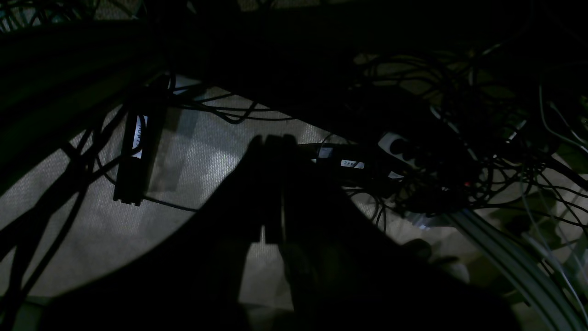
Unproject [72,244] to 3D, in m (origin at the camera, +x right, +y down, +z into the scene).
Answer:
(-0.491, 0.175, 0.560)

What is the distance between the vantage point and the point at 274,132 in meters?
0.588

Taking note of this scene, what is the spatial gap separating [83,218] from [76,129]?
0.486 meters

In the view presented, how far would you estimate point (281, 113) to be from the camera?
57.3 cm

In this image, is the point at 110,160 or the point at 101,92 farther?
the point at 110,160

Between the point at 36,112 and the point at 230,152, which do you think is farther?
the point at 230,152

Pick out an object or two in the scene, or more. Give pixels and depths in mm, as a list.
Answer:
- power strip (133, 161): 477 mm

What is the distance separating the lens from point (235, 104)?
54.9 cm

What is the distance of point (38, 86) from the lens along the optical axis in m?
0.140

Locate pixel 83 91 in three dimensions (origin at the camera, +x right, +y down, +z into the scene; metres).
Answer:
(-0.145, -0.053, 0.174)

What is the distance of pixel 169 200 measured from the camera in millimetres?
606

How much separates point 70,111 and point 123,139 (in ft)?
1.098

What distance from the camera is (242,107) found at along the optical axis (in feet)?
1.825

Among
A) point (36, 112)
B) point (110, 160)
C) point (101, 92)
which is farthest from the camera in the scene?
point (110, 160)

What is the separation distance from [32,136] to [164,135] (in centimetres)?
41.9

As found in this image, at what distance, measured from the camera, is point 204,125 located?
1.805 ft

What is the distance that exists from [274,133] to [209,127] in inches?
5.73

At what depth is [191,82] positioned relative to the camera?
475 millimetres
